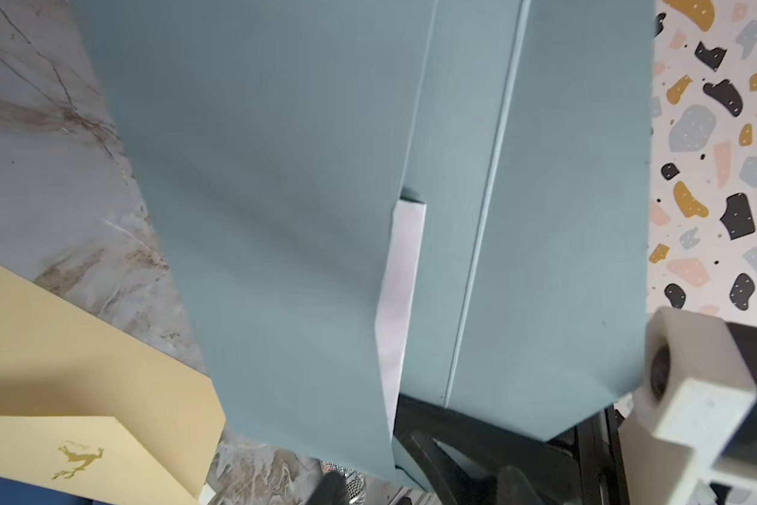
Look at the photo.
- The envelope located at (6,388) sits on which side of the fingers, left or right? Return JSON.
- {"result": "left"}
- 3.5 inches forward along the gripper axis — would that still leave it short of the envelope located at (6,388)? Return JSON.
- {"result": true}
